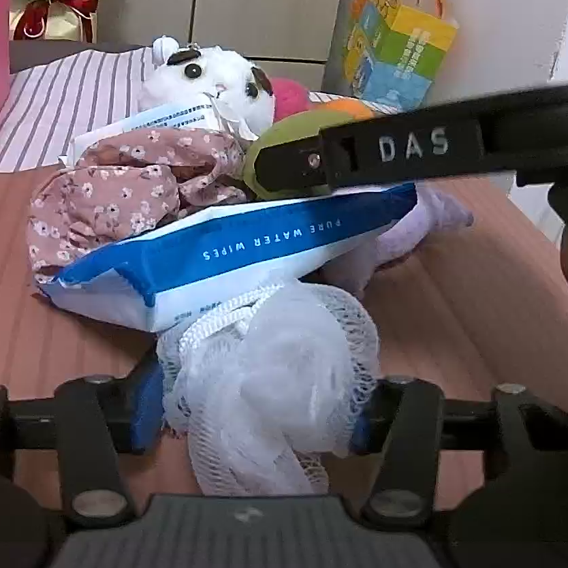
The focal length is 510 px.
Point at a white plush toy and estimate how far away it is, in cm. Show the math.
Location: (191, 71)
Endpoints: (154, 71), (275, 106)
Size in the image = sqrt((275 - 154)^2 + (106 - 71)^2) = 126 px
Physical size: about 6.7 cm
Distance = focal length * physical size / size in the image = 510 * 6.7 / 126 = 27.1 cm
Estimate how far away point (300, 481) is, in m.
0.112
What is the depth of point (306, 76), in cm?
117.5
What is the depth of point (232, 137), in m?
0.207
